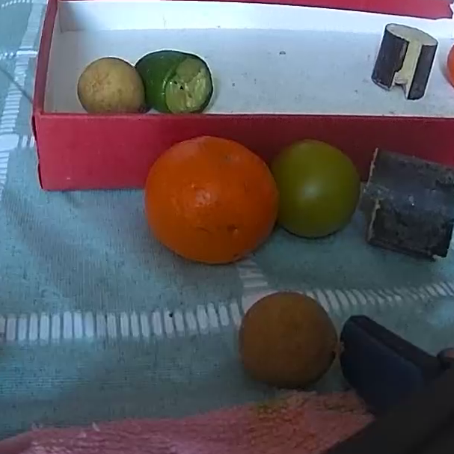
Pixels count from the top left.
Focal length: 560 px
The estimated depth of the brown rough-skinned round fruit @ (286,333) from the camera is 5.3 inches.
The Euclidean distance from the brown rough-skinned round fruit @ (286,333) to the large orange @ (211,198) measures 1.9 inches.
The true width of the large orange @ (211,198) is 1.7 inches.
